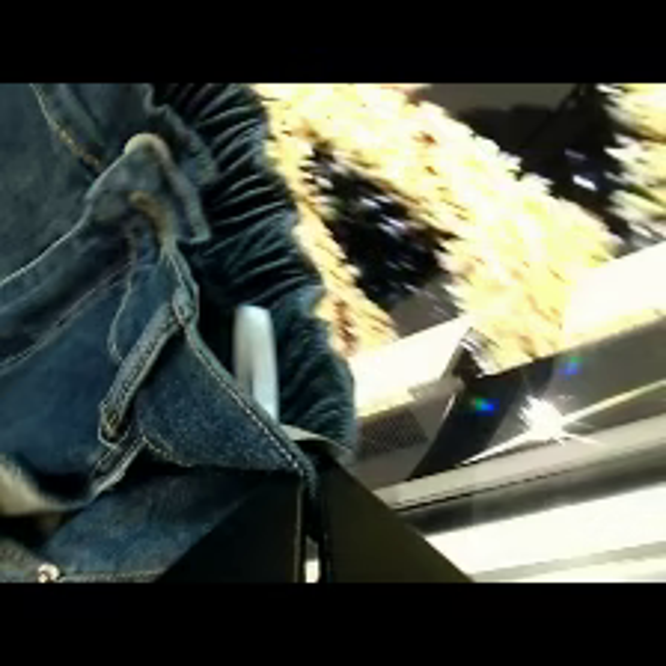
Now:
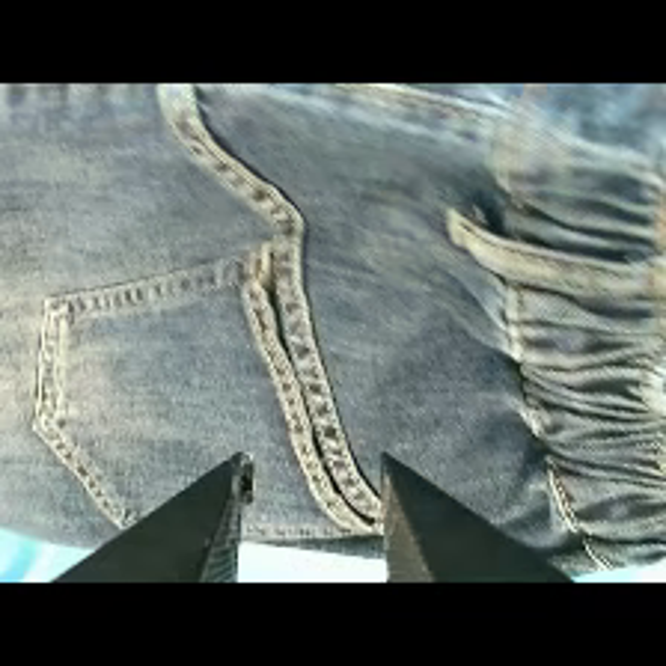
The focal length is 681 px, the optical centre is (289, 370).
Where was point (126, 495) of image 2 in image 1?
out of view
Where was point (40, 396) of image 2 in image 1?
out of view
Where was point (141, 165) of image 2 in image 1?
out of view
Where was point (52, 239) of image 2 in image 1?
out of view
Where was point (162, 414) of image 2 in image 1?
out of view
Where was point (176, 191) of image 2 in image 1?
out of view
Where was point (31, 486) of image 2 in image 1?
out of view
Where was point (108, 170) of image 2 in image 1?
out of view
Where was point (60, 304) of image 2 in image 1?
out of view
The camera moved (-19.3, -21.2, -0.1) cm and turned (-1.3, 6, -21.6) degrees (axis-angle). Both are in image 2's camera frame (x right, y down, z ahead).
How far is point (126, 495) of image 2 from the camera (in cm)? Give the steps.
Match in image 1: out of view, so can't triangulate
Depth ≈ 32.6 cm
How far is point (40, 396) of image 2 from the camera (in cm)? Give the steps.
Match in image 1: out of view, so can't triangulate
Depth ≈ 32.6 cm
